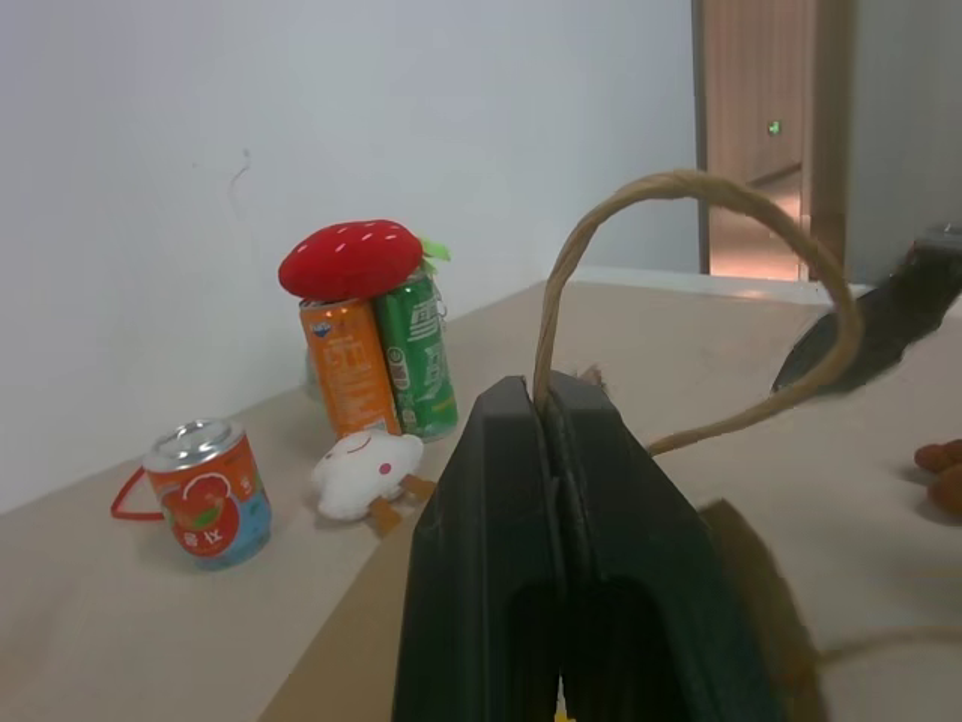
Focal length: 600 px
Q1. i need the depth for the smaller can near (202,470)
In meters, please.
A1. About 0.389m from the camera.

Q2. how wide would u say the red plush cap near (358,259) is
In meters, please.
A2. I'd put it at 0.060m.

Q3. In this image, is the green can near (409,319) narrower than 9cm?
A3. yes

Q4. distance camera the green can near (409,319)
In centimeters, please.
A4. About 50.1cm from the camera.

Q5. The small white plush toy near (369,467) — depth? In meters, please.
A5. Looks like 0.431m.

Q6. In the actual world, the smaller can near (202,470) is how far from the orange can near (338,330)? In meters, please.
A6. Estimated: 0.146m.

